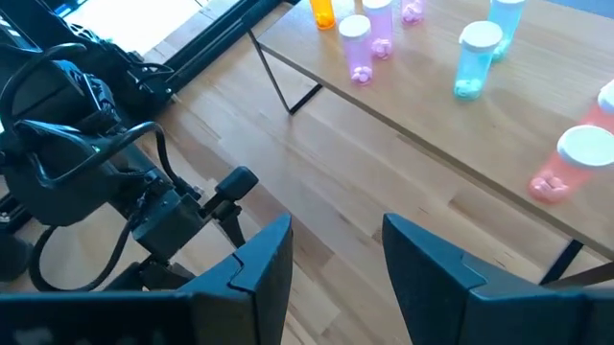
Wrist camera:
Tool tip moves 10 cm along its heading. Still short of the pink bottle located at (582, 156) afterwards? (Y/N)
N
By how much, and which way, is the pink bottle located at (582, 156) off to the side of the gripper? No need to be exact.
About 14 cm right.
